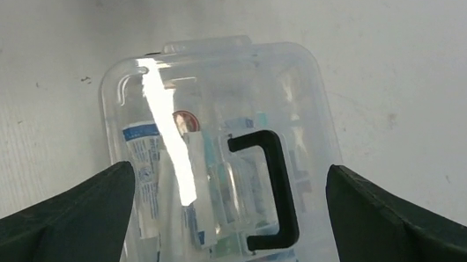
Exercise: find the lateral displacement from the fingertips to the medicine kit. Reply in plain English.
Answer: Approximately 9 millimetres to the left.
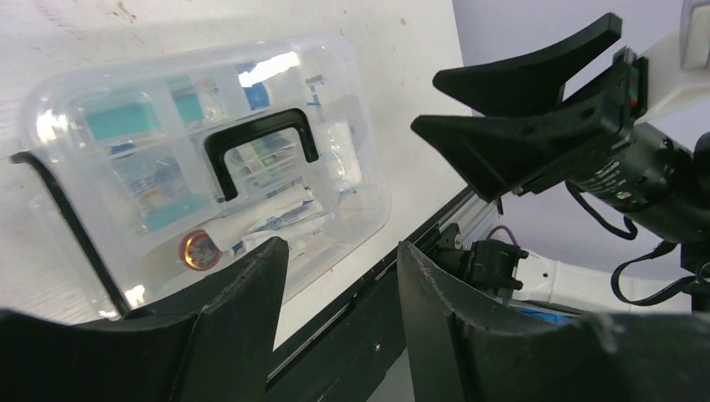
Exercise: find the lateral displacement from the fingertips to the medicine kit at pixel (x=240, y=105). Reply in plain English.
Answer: Approximately 111 millimetres to the left.
